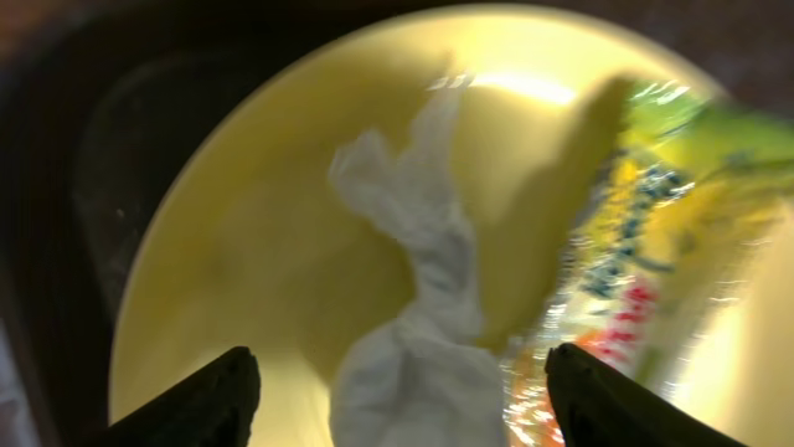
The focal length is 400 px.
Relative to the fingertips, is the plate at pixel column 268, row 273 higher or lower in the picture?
higher
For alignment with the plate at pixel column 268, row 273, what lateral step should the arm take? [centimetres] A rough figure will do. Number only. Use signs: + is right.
-4
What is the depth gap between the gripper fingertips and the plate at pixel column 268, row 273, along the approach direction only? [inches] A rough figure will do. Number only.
1
